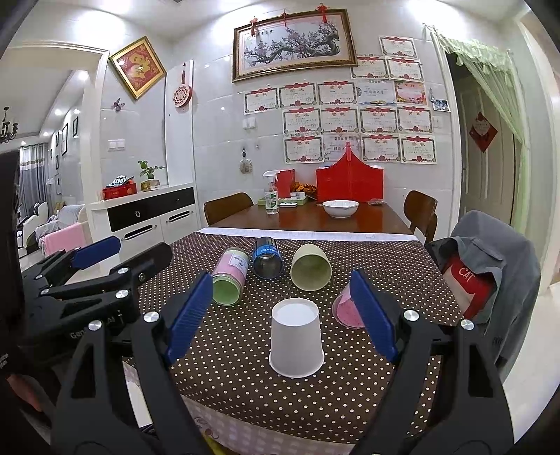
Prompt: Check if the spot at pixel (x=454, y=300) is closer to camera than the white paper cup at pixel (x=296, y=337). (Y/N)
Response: N

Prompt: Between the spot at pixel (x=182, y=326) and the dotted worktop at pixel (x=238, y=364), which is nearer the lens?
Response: The spot at pixel (x=182, y=326)

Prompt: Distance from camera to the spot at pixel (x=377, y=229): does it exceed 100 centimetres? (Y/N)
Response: N

